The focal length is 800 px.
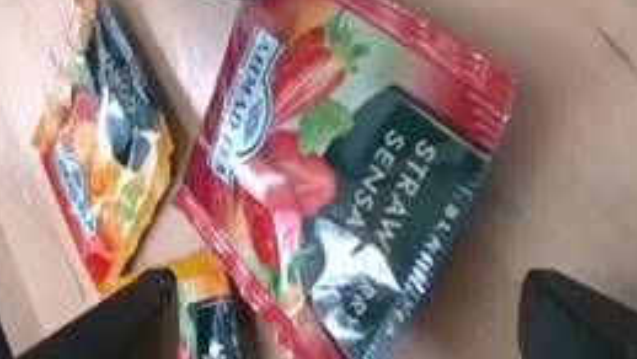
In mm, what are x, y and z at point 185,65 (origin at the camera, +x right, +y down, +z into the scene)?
(-32, -28, 194)

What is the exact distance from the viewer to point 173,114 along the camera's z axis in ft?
0.660

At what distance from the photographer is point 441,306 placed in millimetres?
137

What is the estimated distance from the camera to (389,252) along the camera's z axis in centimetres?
13.1

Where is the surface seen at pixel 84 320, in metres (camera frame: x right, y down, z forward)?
(-0.025, 0.015, 0.085)

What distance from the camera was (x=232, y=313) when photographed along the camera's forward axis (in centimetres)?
17.9

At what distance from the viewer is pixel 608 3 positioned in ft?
0.352

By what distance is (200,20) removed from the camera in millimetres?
188

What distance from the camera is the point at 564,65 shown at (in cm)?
11.4

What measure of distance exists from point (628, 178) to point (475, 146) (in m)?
0.021

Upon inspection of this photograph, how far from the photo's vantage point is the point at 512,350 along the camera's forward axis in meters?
0.127

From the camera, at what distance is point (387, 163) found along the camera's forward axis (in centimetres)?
13.0

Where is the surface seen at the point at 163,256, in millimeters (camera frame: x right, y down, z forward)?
(-41, 20, 208)
